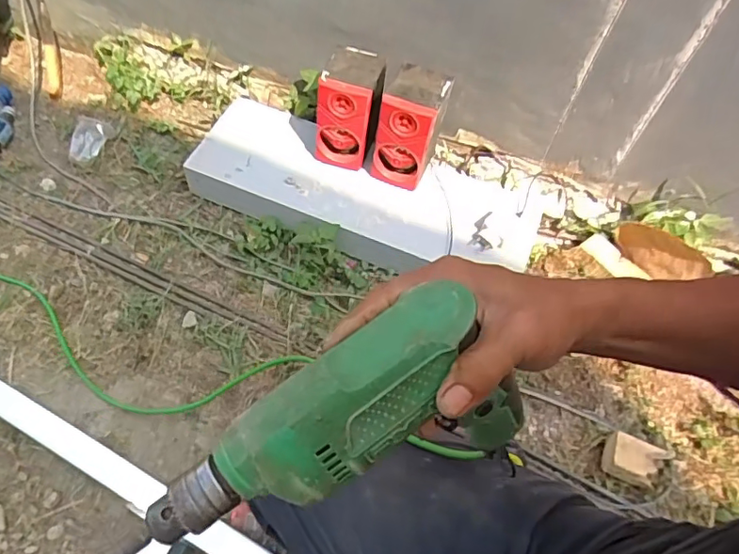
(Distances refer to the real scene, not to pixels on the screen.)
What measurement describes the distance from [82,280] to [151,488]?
39.0cm

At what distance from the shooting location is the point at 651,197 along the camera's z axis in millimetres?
933

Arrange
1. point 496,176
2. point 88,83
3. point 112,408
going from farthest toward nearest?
point 88,83 → point 496,176 → point 112,408

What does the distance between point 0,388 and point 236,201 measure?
1.487 ft

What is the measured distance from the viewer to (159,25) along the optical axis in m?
1.057

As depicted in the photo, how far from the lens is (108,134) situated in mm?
1031

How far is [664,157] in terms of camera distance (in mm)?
879

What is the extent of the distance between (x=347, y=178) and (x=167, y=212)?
333 millimetres

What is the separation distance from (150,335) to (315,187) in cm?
36.0

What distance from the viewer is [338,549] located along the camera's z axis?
506mm

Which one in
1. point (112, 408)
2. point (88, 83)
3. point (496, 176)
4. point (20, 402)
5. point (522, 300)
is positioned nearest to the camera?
point (522, 300)

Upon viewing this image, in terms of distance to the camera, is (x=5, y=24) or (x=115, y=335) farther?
(x=5, y=24)

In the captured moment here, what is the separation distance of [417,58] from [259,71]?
34.2 cm

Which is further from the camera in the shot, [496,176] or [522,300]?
[496,176]

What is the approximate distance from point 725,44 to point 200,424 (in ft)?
2.838

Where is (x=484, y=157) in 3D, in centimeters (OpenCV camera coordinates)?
(20.5, -21.5, 99.7)

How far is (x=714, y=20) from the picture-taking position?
2.306 ft

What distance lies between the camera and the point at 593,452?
82.0cm

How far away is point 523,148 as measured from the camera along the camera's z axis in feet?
3.110

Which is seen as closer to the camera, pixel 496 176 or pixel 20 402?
pixel 20 402

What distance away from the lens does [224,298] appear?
2.902ft

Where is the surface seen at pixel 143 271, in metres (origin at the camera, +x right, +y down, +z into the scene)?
(-0.379, -0.010, 0.898)

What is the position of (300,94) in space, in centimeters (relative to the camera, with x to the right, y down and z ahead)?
(-12.6, -33.3, 98.7)
